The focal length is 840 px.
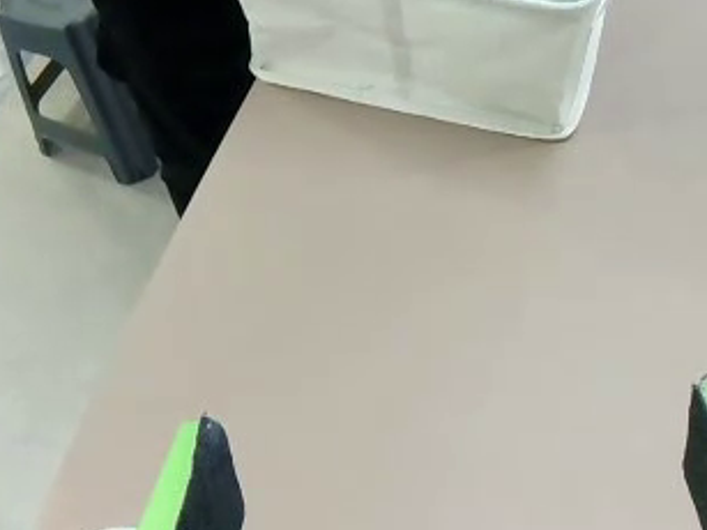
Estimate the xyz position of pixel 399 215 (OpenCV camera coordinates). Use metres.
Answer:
(0.034, -0.036, 0.612)

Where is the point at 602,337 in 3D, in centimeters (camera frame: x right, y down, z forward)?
(16.9, 5.1, 55.2)

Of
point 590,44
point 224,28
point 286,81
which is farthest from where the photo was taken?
point 224,28

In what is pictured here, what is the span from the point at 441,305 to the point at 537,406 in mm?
97

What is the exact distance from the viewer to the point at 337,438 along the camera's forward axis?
0.533 metres

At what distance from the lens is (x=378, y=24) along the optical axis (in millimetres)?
584

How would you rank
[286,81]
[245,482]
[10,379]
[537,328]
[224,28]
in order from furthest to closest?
[10,379] > [224,28] > [286,81] > [537,328] > [245,482]

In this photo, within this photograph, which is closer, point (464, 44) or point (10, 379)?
point (464, 44)

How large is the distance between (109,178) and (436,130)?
124.7 centimetres

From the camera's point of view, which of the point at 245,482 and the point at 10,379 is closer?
the point at 245,482

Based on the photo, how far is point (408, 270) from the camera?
588 millimetres

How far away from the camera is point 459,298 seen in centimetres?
57.5

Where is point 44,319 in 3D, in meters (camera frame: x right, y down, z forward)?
(-0.608, 0.115, 1.576)

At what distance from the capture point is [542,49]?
0.552 m

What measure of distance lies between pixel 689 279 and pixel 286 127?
331 mm

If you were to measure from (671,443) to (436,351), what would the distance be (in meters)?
0.169

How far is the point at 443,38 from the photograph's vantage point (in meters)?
0.574

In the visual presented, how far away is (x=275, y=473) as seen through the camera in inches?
20.58

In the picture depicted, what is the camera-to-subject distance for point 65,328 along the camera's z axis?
5.137ft

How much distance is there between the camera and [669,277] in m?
0.569

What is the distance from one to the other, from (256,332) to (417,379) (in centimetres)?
11.5

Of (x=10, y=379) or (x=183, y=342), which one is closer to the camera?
(x=183, y=342)

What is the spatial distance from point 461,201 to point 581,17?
0.164 metres
